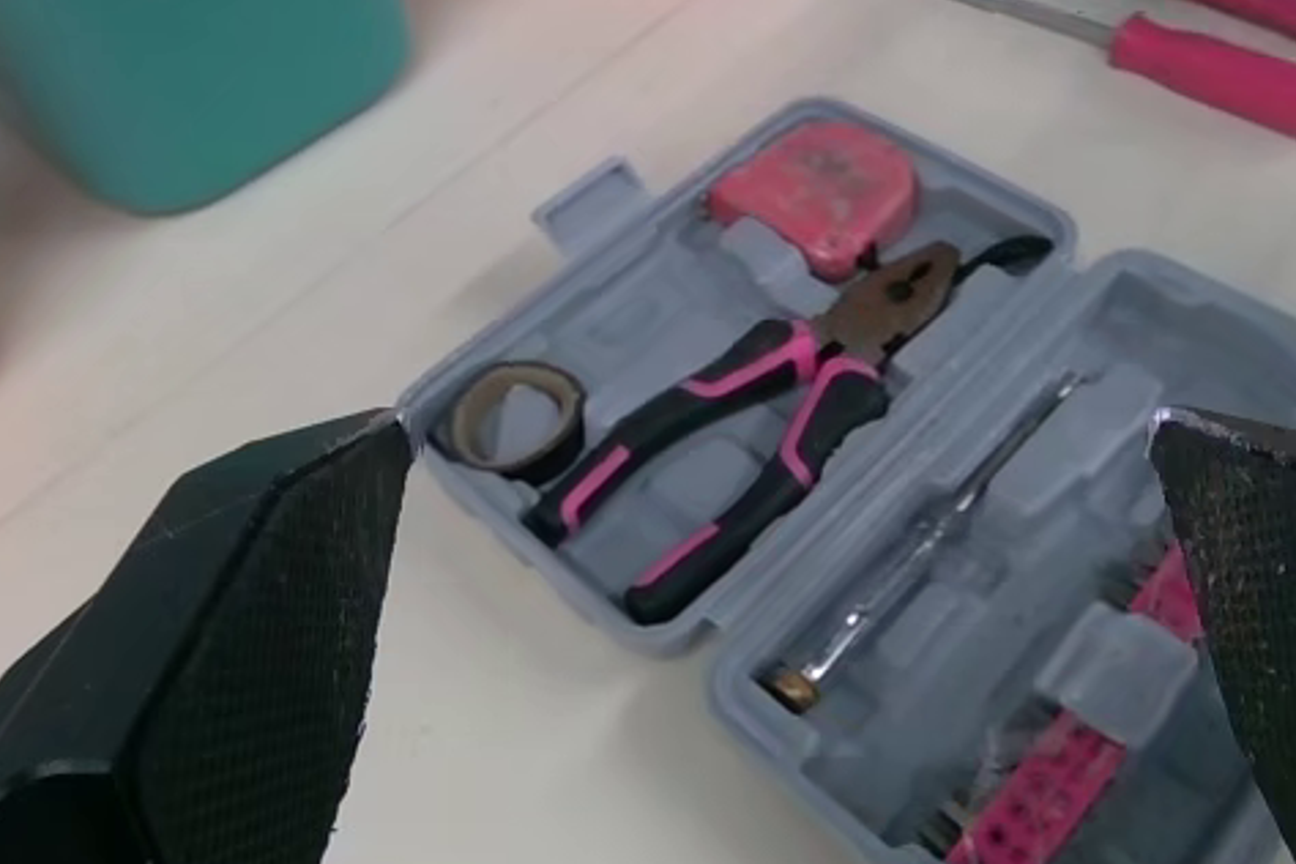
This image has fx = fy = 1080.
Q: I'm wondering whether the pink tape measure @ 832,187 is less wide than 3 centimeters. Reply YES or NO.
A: NO
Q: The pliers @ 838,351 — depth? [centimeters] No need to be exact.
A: 32 centimeters
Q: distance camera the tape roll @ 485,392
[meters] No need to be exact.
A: 0.33 meters
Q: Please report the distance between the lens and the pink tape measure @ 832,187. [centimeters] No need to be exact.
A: 36 centimeters
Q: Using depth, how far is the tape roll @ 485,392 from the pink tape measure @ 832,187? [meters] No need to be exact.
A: 0.13 meters
